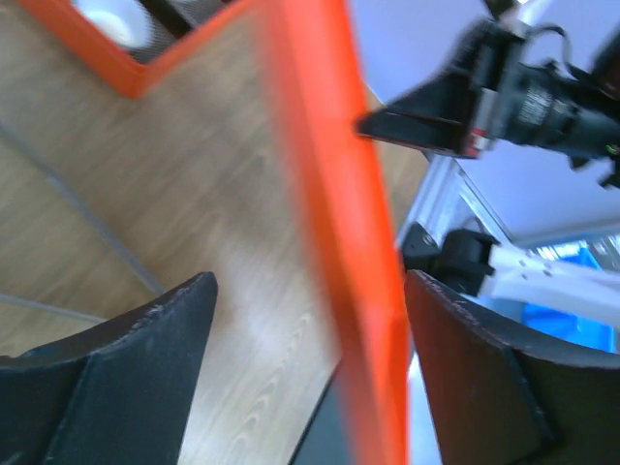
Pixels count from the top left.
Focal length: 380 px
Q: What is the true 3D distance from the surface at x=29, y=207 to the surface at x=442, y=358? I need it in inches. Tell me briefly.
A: From the surface at x=29, y=207 to the surface at x=442, y=358 it is 15.0 inches.
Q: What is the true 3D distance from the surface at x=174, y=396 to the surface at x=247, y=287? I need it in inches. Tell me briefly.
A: From the surface at x=174, y=396 to the surface at x=247, y=287 it is 13.6 inches.
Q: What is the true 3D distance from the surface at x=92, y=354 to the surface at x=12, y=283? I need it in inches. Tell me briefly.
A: From the surface at x=92, y=354 to the surface at x=12, y=283 it is 13.0 inches.
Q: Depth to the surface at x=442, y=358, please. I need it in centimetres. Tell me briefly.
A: The camera sees the surface at x=442, y=358 at a depth of 10.6 centimetres.
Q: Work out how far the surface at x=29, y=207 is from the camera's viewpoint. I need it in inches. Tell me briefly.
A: From where the picture was taken, the surface at x=29, y=207 is about 13.4 inches away.
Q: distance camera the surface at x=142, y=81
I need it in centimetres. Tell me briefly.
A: The z-distance from the camera to the surface at x=142, y=81 is 38.7 centimetres.
